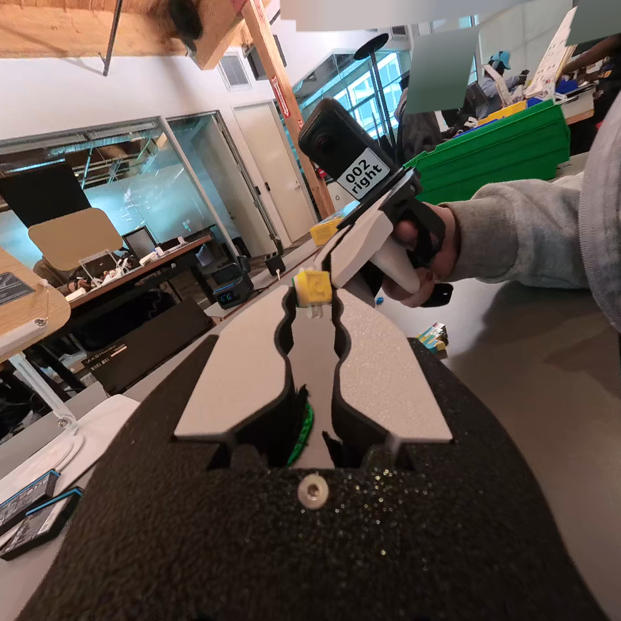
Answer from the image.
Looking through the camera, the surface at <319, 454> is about 8.2 in away.
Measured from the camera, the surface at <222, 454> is 2.4 in away.
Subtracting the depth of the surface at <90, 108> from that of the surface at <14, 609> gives -111.5 in.
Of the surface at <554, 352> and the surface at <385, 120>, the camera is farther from the surface at <385, 120>.
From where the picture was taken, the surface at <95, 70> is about 119.8 in away.
